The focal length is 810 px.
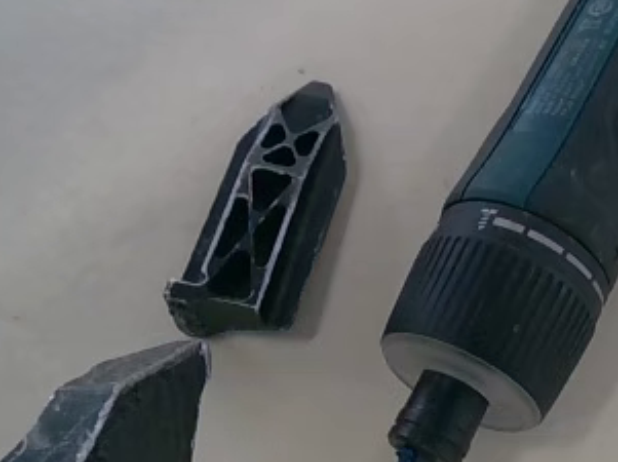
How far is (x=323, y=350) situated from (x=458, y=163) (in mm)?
56

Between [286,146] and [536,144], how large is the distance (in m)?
0.061

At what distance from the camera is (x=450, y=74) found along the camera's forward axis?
0.202m

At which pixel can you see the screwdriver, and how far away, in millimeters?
(610, 130), 168 millimeters

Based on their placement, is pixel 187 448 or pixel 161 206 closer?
pixel 187 448

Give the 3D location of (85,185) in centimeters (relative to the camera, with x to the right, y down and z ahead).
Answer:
(-5.4, -1.1, 20.6)

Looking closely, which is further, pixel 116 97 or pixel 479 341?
pixel 116 97

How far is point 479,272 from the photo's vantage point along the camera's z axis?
0.152 meters

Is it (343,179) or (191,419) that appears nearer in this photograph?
(191,419)

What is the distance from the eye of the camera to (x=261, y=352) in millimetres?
173

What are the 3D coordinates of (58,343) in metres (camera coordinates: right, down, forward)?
(-0.055, 0.025, 0.183)

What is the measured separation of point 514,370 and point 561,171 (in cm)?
4.4

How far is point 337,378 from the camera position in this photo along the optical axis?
16.6 centimetres

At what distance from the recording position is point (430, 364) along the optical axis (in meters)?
0.154

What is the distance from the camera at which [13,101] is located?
0.227 meters

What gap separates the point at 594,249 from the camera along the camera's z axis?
0.515ft

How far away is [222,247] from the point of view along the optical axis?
0.184m

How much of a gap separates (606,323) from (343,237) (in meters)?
0.062
